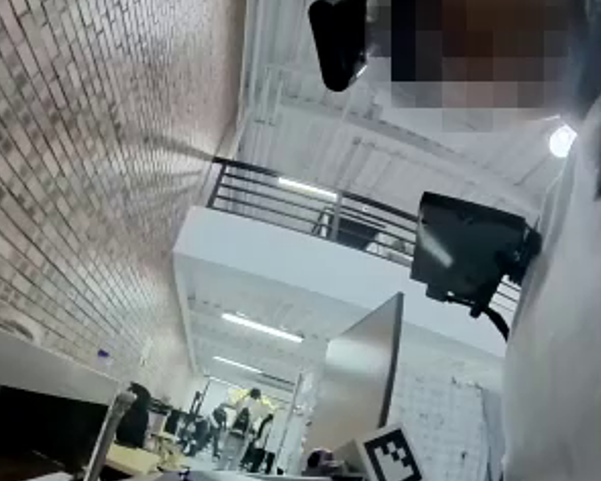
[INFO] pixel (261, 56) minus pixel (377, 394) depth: 3.14 metres
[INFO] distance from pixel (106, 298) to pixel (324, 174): 4.59 metres
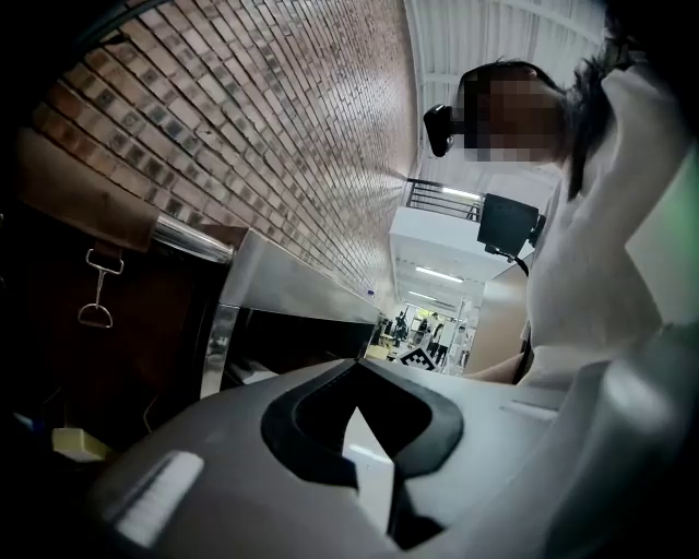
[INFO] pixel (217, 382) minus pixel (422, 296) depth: -4.77 metres
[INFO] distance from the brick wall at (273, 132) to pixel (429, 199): 3.34 metres
